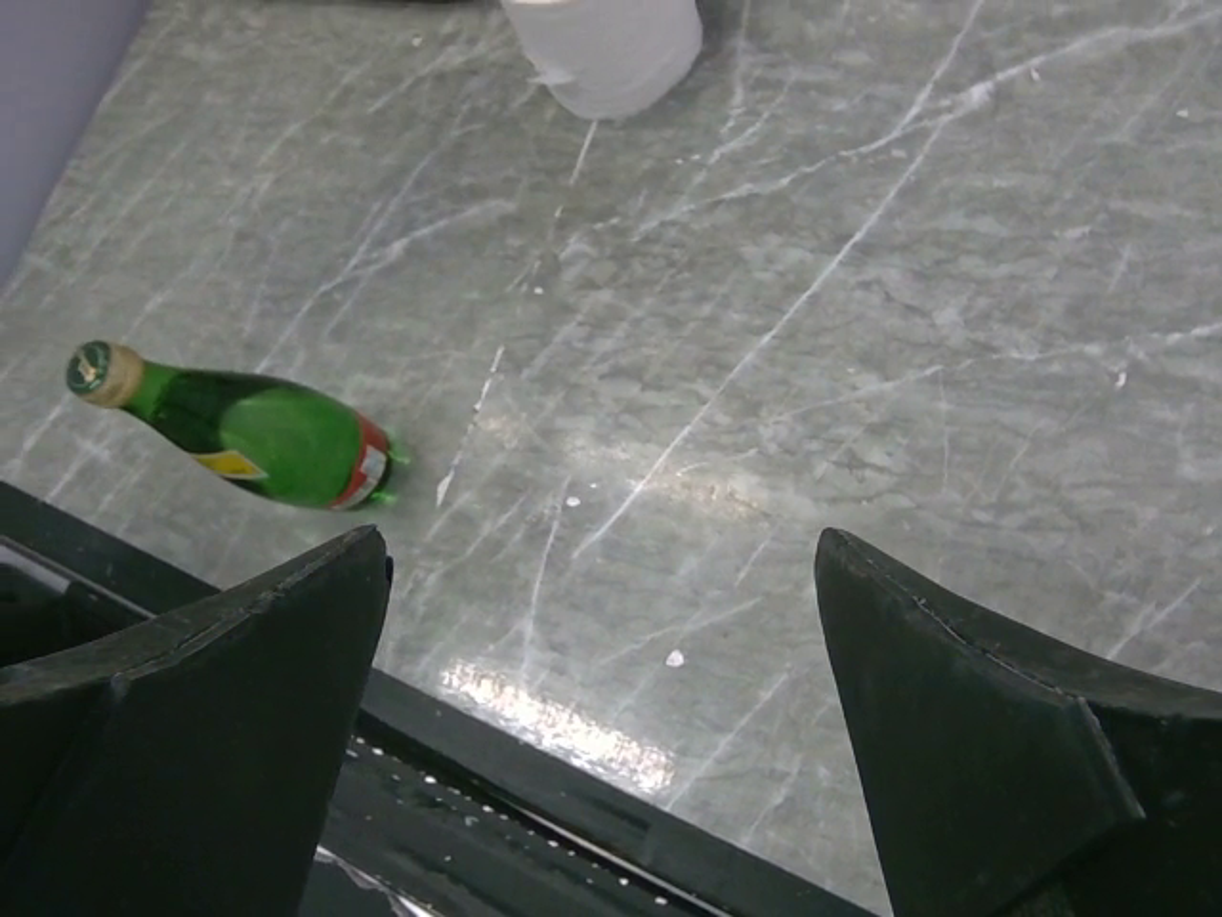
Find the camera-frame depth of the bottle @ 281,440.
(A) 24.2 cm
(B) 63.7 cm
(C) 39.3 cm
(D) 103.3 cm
C
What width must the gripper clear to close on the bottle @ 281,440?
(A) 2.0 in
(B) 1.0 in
A
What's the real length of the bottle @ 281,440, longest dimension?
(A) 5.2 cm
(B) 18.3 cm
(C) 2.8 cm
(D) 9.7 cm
B
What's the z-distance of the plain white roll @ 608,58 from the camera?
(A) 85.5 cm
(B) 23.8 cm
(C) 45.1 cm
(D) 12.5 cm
C
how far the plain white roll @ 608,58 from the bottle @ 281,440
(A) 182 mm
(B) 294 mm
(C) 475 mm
B
